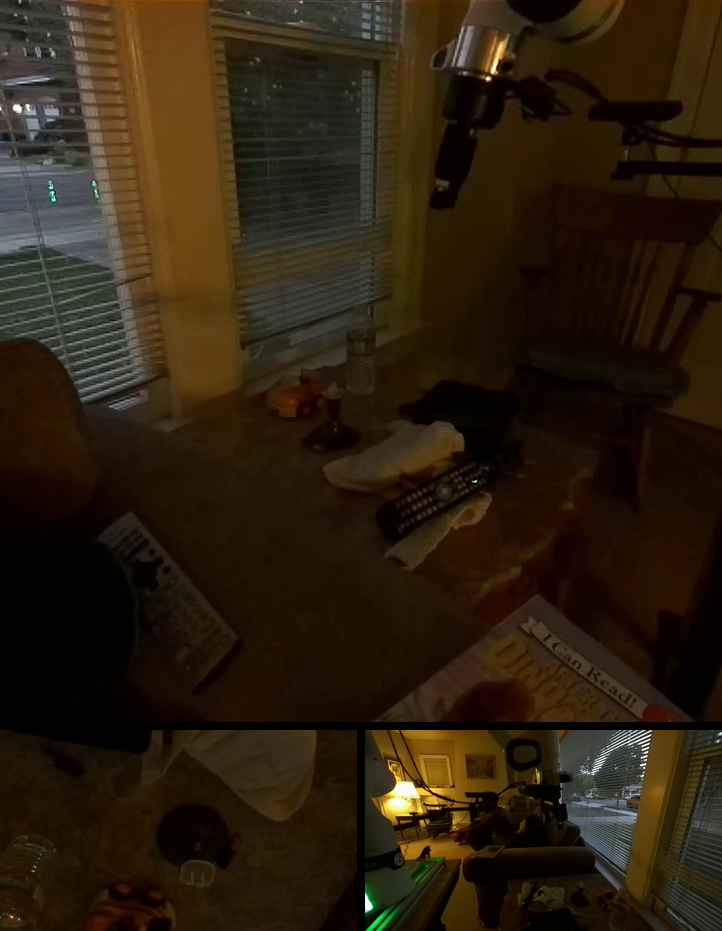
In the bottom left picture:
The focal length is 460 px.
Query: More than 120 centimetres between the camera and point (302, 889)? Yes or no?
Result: No
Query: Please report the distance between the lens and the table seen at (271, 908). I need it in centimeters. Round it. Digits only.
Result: 67
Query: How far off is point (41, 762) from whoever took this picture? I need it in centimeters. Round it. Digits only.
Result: 56
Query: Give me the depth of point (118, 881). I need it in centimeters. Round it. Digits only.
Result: 63
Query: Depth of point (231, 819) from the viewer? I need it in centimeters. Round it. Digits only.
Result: 60
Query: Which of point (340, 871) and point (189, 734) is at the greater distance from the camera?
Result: point (340, 871)
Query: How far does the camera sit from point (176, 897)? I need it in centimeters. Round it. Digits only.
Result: 65
